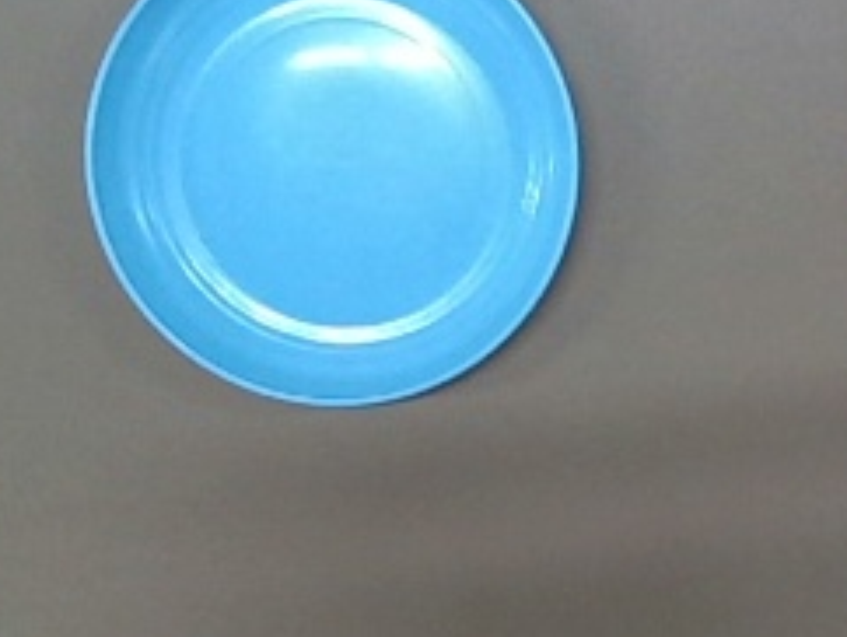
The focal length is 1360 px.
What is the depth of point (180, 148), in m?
0.554
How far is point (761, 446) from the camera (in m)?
0.582
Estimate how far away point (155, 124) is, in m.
0.550
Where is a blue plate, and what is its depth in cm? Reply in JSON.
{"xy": [334, 159], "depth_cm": 55.8}
